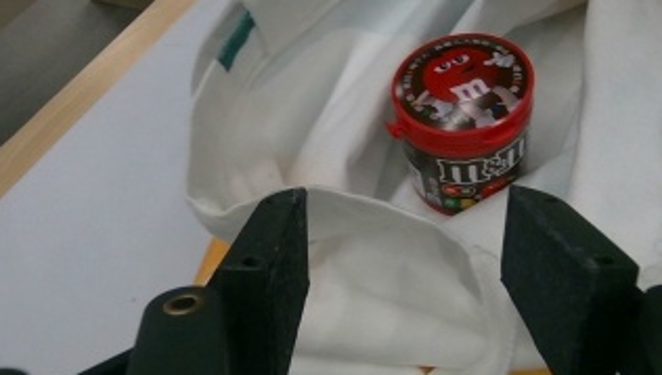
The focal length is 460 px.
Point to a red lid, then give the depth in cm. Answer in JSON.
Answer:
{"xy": [459, 120], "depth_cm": 19.1}

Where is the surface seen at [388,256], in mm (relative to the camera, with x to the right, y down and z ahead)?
(24, 28, 185)

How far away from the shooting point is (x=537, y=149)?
25.4cm

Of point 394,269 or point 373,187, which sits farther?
point 373,187

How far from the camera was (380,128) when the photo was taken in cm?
23.9

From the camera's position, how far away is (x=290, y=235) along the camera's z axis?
90 mm

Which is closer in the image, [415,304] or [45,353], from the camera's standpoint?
[415,304]

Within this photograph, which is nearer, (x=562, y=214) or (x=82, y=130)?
(x=562, y=214)

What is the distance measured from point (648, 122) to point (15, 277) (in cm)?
38.6

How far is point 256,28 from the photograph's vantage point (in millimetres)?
229

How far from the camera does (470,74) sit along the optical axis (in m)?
0.201

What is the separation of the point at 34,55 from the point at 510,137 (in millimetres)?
2017

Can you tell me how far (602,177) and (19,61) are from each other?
208.3cm

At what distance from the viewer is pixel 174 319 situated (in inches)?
2.60

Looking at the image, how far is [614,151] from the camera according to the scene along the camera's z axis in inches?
7.33

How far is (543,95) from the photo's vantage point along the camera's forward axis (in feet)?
0.899

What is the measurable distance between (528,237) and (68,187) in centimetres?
35.7

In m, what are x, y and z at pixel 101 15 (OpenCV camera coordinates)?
(-0.868, -0.653, 1.794)
